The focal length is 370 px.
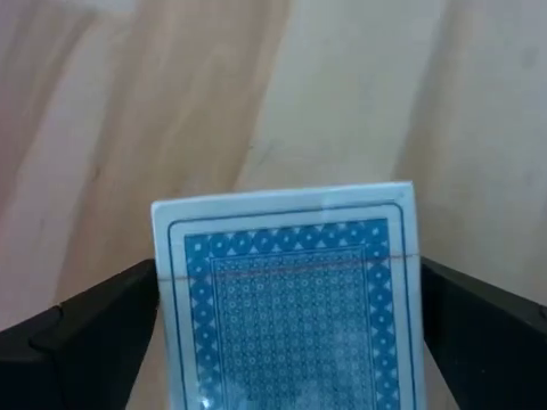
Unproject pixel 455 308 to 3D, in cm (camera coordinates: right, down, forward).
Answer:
(4.1, 2.3, 8.6)

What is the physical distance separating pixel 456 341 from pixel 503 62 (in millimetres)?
83

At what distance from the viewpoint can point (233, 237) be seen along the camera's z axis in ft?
0.298

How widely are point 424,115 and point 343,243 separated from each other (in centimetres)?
4.9

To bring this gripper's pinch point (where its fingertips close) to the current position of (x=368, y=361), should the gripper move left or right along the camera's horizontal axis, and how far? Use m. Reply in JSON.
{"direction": "right", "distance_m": 0.020}

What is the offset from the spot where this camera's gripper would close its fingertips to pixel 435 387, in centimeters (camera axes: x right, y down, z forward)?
(4.7, 3.6, 0.6)

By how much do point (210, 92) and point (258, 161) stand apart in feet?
0.080

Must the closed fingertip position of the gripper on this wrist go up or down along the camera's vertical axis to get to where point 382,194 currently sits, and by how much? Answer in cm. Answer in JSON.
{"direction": "up", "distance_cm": 2.3}

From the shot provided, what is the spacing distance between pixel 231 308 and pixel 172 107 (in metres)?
0.059

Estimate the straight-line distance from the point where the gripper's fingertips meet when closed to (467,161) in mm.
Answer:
64

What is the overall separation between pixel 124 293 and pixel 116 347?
12mm

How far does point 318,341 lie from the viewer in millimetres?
93

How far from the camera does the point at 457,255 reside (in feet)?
0.376

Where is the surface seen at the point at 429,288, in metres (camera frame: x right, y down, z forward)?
(0.039, 0.021, 0.096)

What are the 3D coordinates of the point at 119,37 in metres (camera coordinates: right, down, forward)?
(-0.045, -0.049, 0.105)

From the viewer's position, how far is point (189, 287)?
0.297ft

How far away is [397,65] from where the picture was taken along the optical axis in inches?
4.36

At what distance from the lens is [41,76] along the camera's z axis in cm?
10.3

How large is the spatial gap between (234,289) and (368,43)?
8.0cm

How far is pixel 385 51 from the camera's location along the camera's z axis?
0.110 meters

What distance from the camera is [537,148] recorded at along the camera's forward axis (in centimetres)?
11.5

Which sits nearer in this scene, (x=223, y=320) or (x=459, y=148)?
(x=223, y=320)

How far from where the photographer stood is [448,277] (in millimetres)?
91

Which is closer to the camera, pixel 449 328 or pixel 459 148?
pixel 449 328
